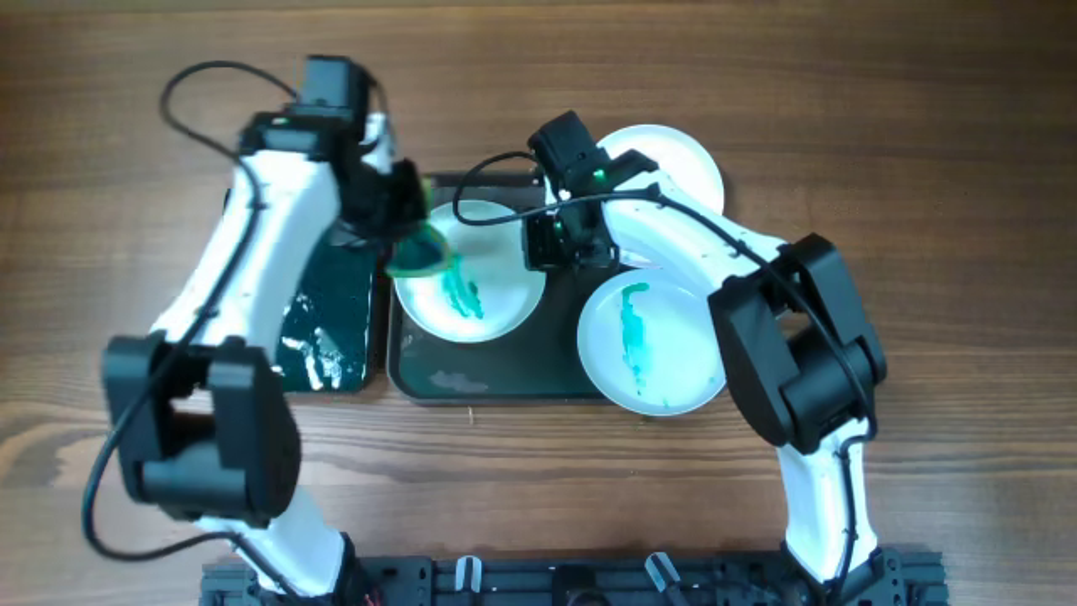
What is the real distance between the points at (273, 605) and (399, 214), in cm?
37.8
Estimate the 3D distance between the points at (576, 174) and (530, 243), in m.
0.123
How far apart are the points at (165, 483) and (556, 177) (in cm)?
45.7
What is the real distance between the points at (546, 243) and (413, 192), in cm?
16.7
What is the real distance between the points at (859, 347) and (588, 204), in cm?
26.7
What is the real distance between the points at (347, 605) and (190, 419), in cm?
31.1
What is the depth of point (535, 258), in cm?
83.8
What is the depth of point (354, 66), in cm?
67.1
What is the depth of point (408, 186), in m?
0.753
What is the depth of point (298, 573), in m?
0.618
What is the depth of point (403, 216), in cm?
75.0
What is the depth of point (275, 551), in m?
0.566
